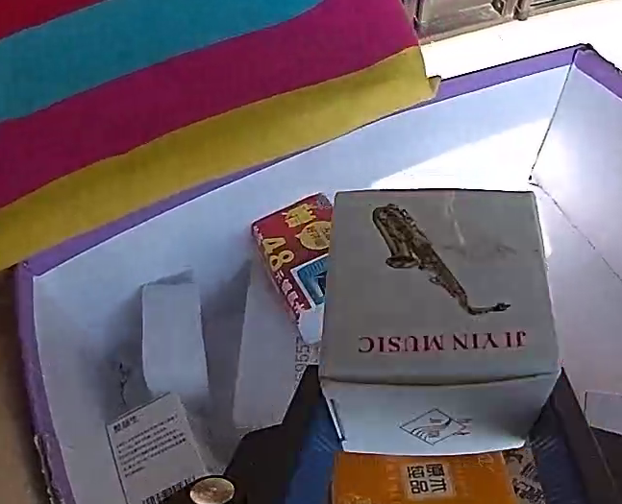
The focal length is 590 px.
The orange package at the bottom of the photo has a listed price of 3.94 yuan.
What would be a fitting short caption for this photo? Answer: A gripper holds a pale carton with a saxophone picture above a purple-edged white bin of small boxes.
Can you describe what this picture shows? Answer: Seen from above, a dark gripper holds a pale printed carton over a white-lined bin with several small packages in it, and a brightly striped piece of material lies across the top left.
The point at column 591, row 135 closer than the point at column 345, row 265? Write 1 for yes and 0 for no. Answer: 0
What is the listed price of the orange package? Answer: 3.94 yuan
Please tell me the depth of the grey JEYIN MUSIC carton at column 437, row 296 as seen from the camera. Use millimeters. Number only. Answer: 99
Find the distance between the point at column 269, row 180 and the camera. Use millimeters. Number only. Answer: 255
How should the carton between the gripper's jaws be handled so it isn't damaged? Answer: Hold it by its opposite sides with a gentle, even grip so the cardboard isn't crushed.
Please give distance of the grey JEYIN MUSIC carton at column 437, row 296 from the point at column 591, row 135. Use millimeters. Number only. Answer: 248
